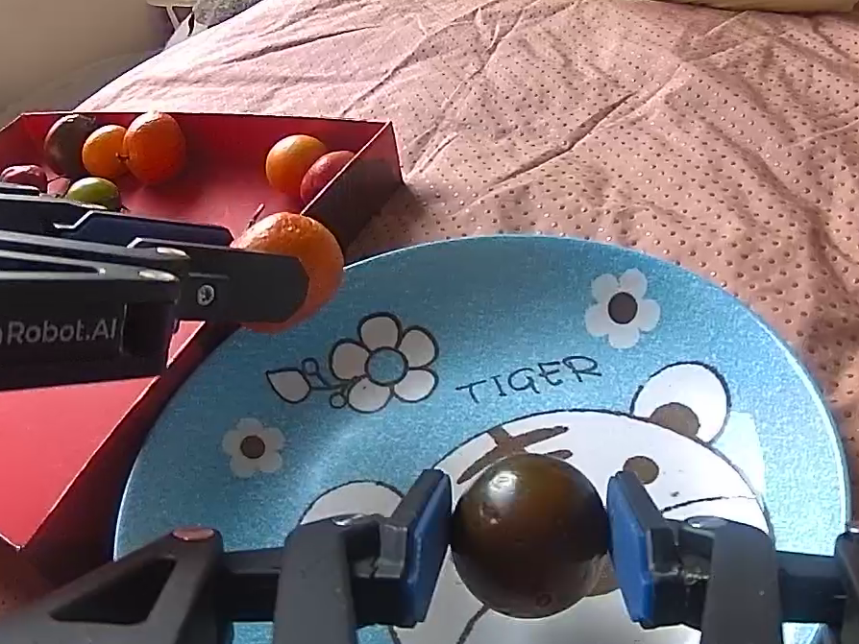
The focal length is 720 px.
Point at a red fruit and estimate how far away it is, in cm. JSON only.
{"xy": [325, 167], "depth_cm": 29.9}
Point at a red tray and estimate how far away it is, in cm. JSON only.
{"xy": [36, 465], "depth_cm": 22.5}
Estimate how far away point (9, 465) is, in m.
0.226
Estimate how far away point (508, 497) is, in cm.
12.9
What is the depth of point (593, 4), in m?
0.431
